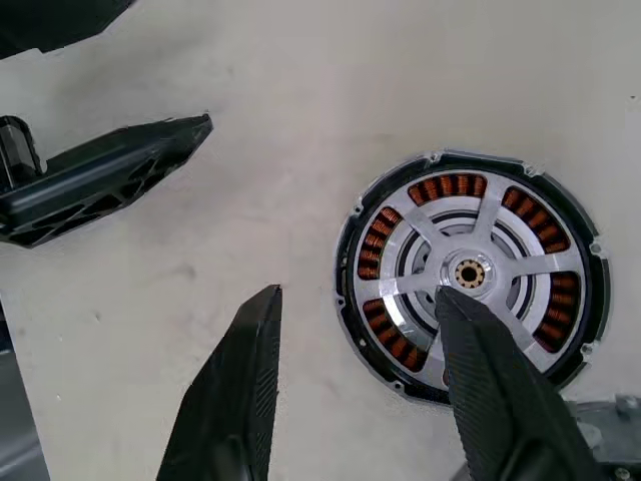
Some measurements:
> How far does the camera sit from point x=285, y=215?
17.8 cm, roughly.
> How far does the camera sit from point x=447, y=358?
9.0 cm, roughly.
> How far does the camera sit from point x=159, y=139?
12.8 cm, roughly.
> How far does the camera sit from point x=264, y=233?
17.7 cm, roughly.
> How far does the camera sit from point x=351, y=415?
15.7 cm, roughly.
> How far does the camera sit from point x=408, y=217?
14.1 cm, roughly.
